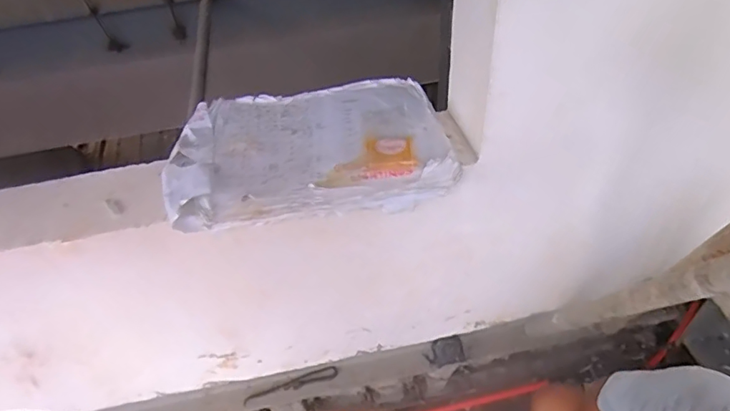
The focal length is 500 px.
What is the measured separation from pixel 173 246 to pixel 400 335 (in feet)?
1.956

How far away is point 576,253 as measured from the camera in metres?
1.132

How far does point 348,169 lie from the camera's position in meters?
0.831

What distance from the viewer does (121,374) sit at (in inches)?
43.62

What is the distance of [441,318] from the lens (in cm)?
119.8

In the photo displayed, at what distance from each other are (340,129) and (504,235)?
420 mm

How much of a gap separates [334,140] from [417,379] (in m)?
0.994

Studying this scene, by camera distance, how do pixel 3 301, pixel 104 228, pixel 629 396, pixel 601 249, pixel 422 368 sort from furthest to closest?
pixel 422 368, pixel 601 249, pixel 629 396, pixel 3 301, pixel 104 228

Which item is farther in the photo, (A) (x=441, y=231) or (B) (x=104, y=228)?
(A) (x=441, y=231)

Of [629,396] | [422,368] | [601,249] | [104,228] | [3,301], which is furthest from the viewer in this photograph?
[422,368]

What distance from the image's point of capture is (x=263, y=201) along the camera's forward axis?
811mm

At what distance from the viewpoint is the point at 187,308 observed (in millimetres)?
1030

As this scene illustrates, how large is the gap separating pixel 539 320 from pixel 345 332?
660 mm

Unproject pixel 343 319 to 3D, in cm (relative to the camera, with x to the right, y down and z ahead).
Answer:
(-5.0, 25.9, 113.8)

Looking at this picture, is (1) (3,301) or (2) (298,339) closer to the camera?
(1) (3,301)

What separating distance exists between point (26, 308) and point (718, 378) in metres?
1.252

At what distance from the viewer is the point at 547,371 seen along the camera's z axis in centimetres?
169.9

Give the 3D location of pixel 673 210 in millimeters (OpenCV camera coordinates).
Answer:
(669, 12, 1085)

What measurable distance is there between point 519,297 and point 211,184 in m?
0.771

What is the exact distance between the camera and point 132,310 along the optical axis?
99.9cm

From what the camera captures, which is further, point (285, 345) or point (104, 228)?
point (285, 345)

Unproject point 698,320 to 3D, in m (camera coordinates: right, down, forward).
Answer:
(0.996, 0.343, 1.495)

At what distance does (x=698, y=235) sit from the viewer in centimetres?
111.7
